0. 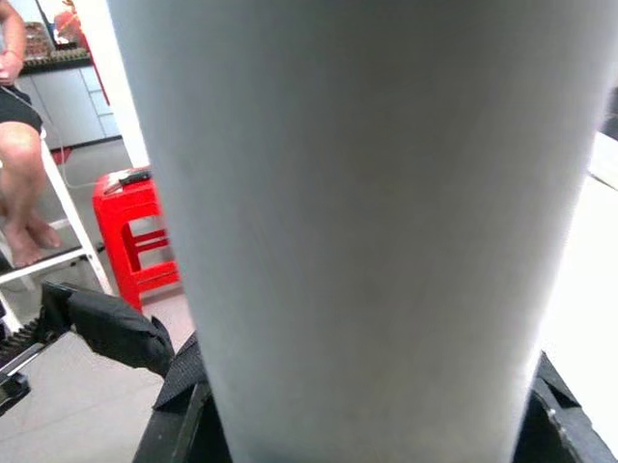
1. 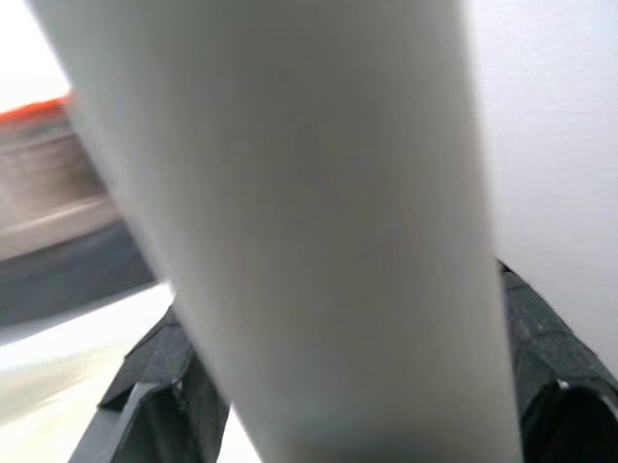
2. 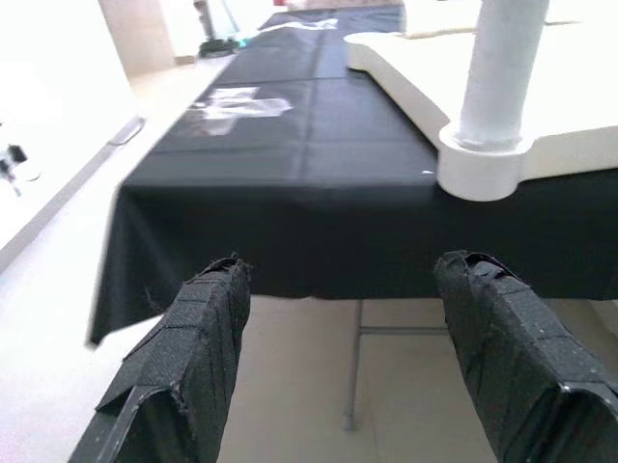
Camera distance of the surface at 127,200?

30.3 cm.

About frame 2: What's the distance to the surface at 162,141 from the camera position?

I'd say 35.6 cm.

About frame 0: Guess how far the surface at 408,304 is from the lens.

About 4.9 cm.

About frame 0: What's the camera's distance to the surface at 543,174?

The depth is 4.5 cm.

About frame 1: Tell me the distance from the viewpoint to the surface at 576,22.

The camera is 16.5 cm from the surface at 576,22.

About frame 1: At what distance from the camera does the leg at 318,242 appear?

It's 4.7 cm away.

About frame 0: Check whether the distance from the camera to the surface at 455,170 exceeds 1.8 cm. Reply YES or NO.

YES.

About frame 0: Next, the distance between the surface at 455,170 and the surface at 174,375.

approx 5.8 cm

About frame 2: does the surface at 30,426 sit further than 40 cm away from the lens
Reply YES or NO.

YES.

